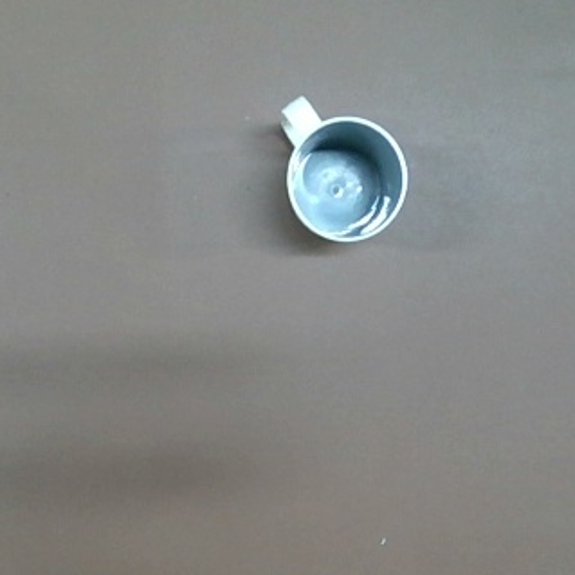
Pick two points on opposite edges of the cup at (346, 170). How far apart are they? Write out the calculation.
True size: about 9.4 cm
Opposite edges: (342, 118), (352, 240)
Size in the image = sqrt((352 - 342)^2 + (240 - 118)^2) = 122 px
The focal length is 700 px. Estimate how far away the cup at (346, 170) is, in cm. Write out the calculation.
Depth = focal length * true size / size in the image = 700 * 9.4 / 122 = 53.9 cm
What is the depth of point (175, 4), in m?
0.544
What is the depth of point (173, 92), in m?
0.558
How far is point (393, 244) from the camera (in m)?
0.577
